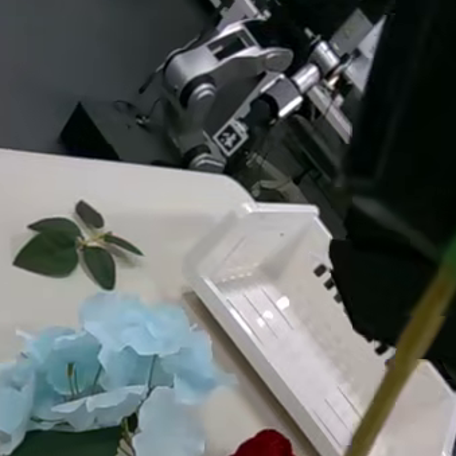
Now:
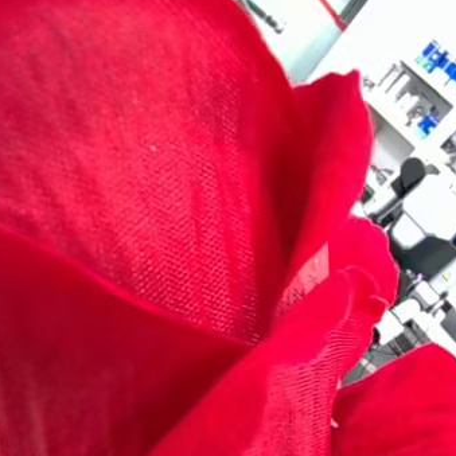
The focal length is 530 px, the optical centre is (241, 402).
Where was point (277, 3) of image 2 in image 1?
out of view
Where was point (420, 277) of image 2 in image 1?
[319, 37]
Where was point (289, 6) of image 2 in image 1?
out of view
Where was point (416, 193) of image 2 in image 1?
out of view
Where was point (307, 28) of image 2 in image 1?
out of view
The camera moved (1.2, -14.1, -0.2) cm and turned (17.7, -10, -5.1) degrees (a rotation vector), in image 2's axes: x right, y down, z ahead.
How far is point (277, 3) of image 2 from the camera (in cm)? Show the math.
Same point in image 1: out of view, so can't triangulate
Depth by eye ≈ 417.1 cm
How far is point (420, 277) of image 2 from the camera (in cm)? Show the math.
Same point in image 1: (319, 37)
Lens distortion: too large to triangulate
Depth by eye ≈ 196.4 cm
